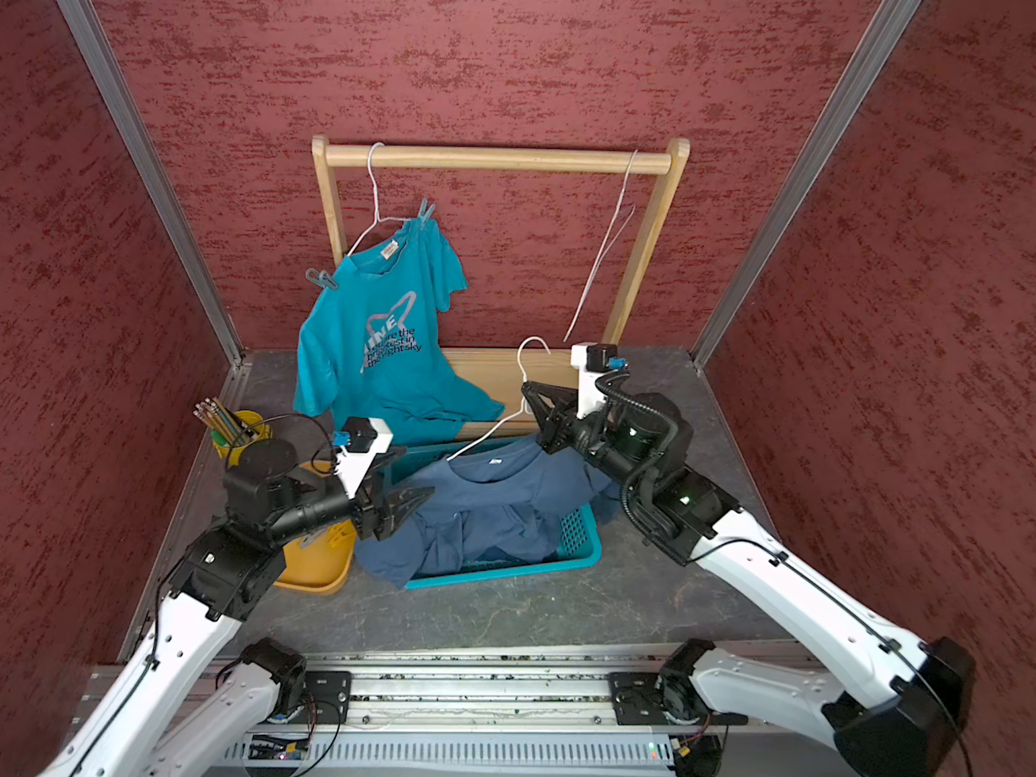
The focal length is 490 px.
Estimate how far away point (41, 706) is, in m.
0.676
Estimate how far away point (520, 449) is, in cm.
72.7
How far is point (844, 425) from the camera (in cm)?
82.4
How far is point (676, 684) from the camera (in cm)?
66.3
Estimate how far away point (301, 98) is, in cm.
80.8
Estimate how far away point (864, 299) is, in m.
0.785
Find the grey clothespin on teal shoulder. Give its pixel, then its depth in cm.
(323, 279), 71.1 cm
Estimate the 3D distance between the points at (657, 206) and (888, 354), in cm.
41.7
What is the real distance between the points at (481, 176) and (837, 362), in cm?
70.9
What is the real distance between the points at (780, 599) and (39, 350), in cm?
93.4
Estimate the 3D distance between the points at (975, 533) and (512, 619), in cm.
63.6
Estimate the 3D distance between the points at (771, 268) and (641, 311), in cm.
26.8
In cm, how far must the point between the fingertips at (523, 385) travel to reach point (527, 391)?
1.4
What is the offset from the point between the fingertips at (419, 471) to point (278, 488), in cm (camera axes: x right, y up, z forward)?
-13.3, 0.5, -14.7
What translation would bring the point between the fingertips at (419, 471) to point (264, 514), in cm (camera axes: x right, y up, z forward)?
-14.8, -2.2, -14.5
